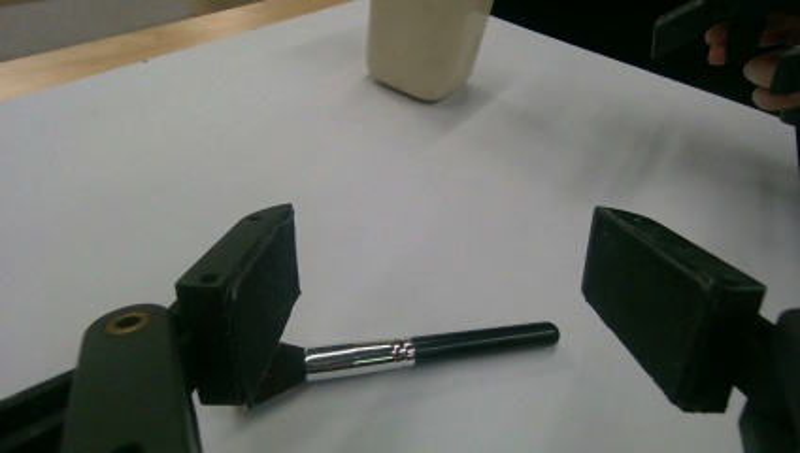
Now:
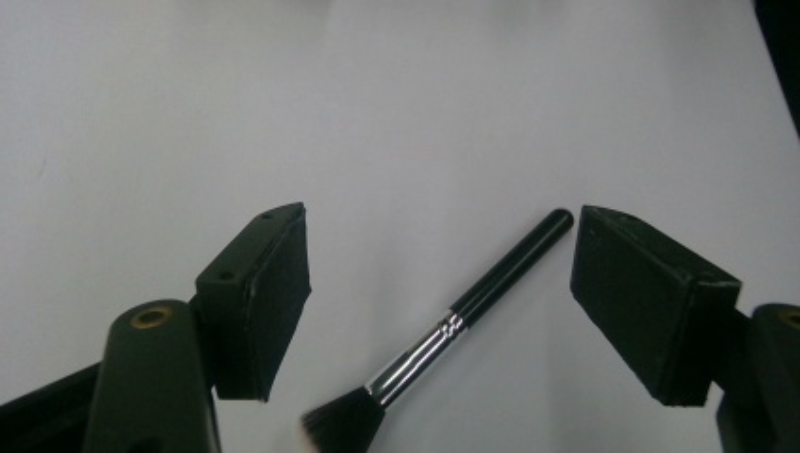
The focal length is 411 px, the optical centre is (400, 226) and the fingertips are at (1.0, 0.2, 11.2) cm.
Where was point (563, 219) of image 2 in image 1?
[547, 332]
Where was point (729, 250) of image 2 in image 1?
out of view
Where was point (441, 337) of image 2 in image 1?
[388, 351]
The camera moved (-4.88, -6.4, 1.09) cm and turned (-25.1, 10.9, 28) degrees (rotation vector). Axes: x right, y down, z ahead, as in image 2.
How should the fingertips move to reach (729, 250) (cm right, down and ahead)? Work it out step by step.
Same point in image 1: out of view, so can't triangulate
Depth by eye ≈ 19.8 cm
Right of the camera ≈ 16.0 cm
Down from the camera ≈ 1.1 cm
Offset = (right, down, depth) - fingertips = (16.0, 1.1, 19.8) - (1.0, 0.2, 11.2) = (15.0, 0.9, 8.6) cm
Is that point where the fingertips would close? no
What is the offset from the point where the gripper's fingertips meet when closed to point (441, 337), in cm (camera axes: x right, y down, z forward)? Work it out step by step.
Same point in image 1: (388, 351)
Lens distortion: small
Corrected for the turn = (388, 351) rotated by (25.1, -10.9, -28) degrees = (328, 184)
Parallax in y = 184 - 337 = -153 px
Pixels from centre = 184 - 226 = -42 px
Depth = (focal length × move down - pixels from centre × move ahead) / parallax = (411 × (-6.4) - (-42) × 1.09) / (-153) = (-2630.4 - (-45.78)) / (-153) = -2584.62 / (-153) = 16.9 cm
Right of the camera = (x - centre x) × depth / focal length = (441 - 400) × 16.9 / 411 = 1.7 cm
Down from the camera = (y - centre y) × depth / focal length = (337 - 226) × 16.9 / 411 = 4.6 cm
Offset = (right, down, depth) - fingertips = (1.7, 4.6, 16.9) - (1.0, 0.2, 11.2) = (0.7, 4.4, 5.7) cm
Is that point where the fingertips would close? no
